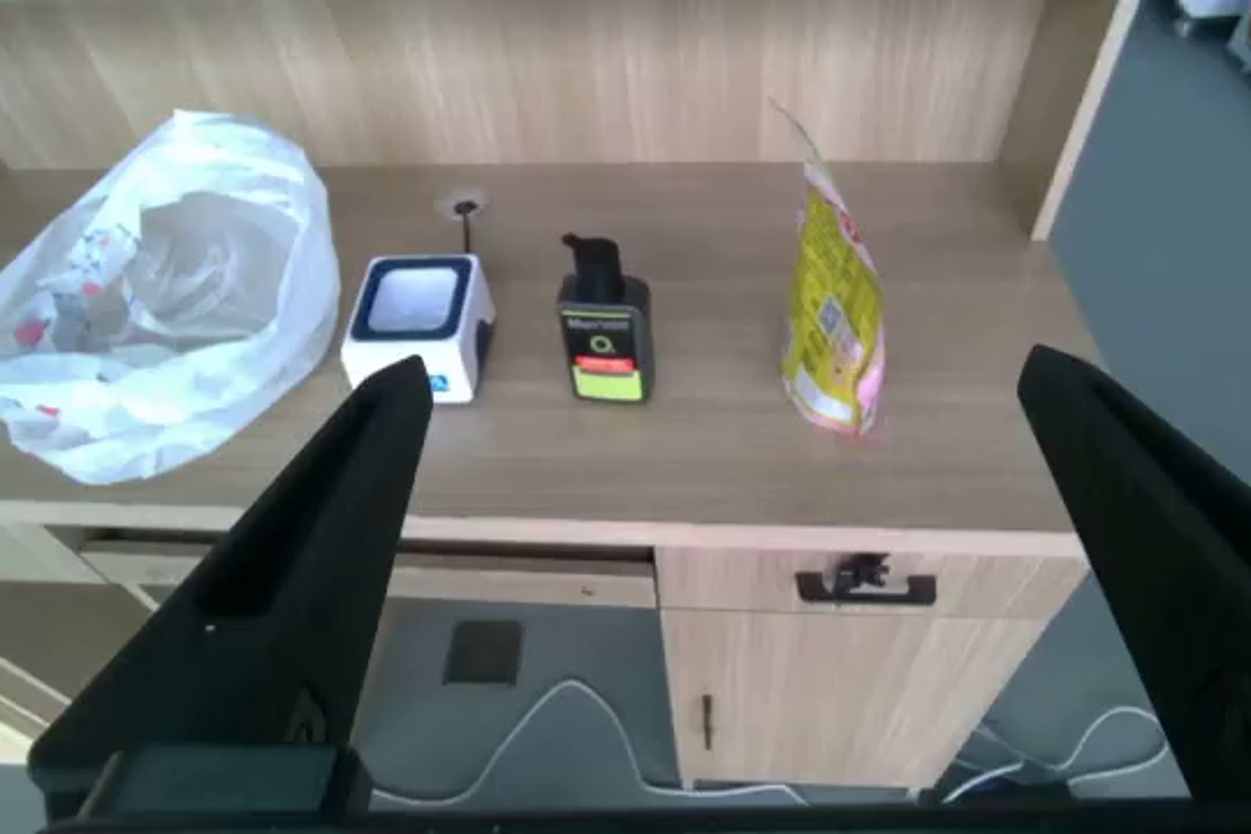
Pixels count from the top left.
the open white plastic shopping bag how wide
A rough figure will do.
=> roughly 305 mm
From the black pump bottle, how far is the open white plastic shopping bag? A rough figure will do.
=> roughly 439 mm
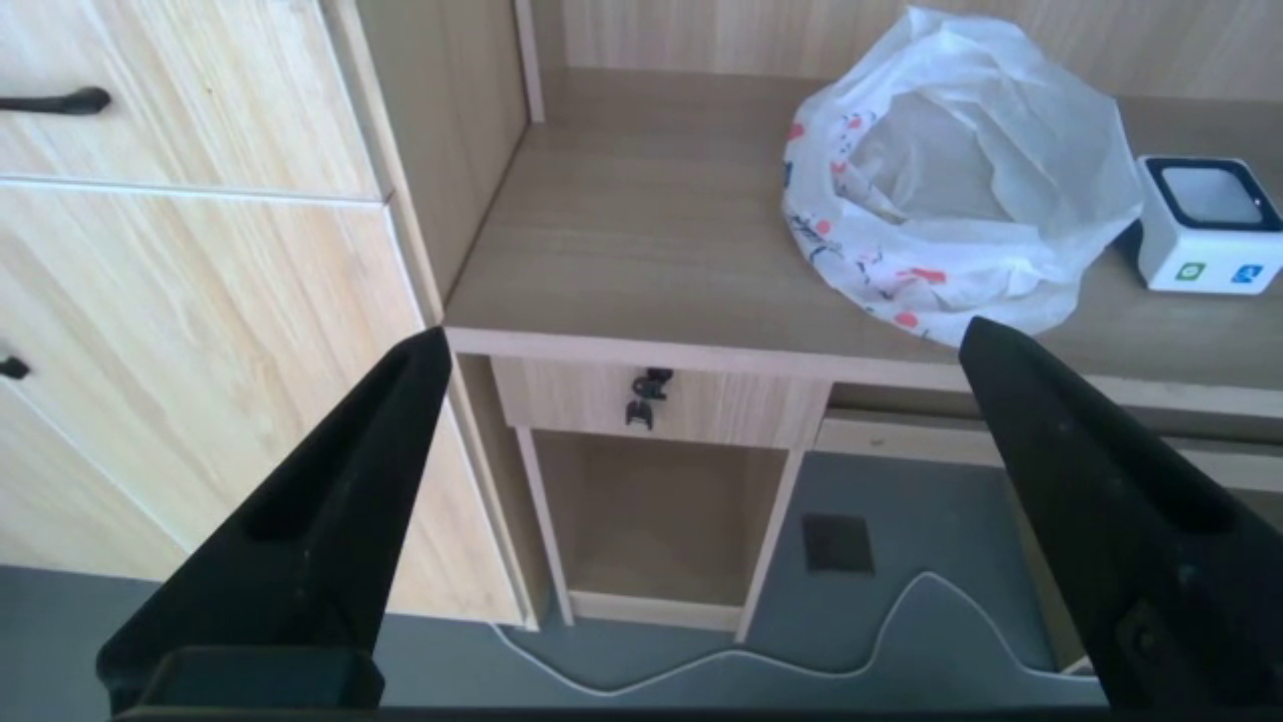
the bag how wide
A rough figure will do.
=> roughly 263 mm
